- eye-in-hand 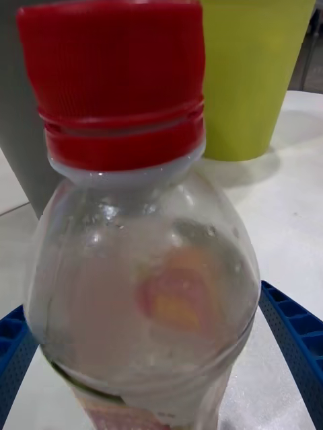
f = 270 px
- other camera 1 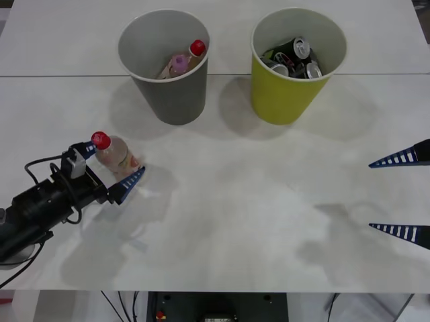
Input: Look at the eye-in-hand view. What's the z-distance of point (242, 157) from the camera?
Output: The depth is 45.0 centimetres.
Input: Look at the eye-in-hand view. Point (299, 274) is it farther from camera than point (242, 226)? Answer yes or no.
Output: no
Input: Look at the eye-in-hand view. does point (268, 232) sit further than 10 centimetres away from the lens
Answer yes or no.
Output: yes
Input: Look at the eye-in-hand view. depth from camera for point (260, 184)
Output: About 39.2 centimetres.
